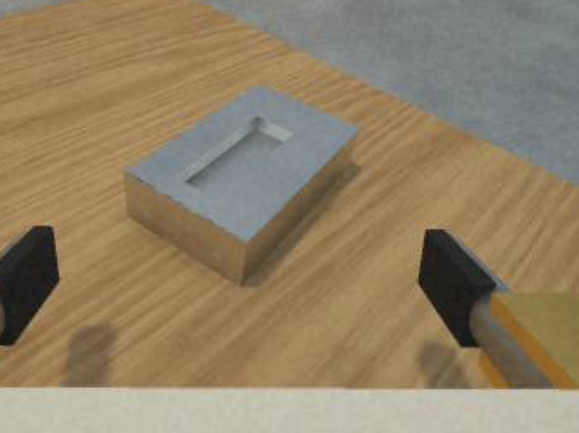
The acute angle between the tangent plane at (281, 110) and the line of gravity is 90°.
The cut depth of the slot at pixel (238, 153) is 0.6 cm.
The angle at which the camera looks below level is 44°.
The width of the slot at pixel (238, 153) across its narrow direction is 1.9 cm.
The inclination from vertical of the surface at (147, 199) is 0°.
